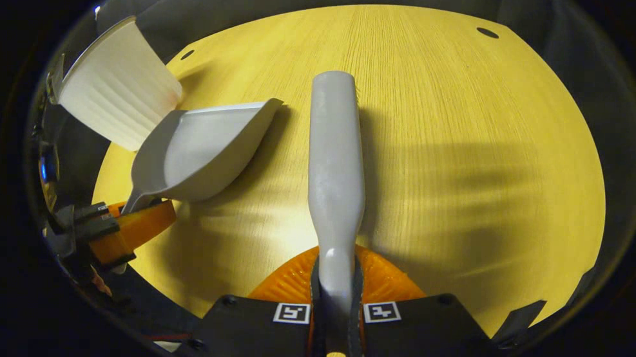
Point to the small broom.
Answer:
(336,146)

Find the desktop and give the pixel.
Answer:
[472,120]

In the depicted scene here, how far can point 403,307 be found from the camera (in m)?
0.060

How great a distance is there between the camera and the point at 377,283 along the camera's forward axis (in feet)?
0.291

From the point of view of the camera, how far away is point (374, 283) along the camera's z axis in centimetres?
9.0

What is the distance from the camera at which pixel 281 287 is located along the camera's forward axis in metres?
0.090

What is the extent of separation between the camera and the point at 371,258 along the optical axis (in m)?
0.115

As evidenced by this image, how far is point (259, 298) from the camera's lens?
3.11 inches
